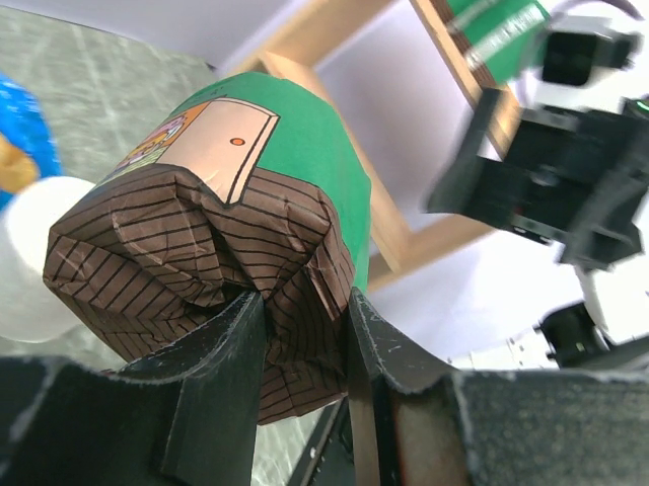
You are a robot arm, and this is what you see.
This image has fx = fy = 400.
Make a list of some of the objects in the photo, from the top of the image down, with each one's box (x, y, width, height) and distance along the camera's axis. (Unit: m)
- wooden shelf: [231, 0, 288, 291]; 0.593 m
- green snack bag: [431, 0, 118, 87]; 0.529 m
- blue and yellow bag: [0, 74, 62, 137]; 0.400 m

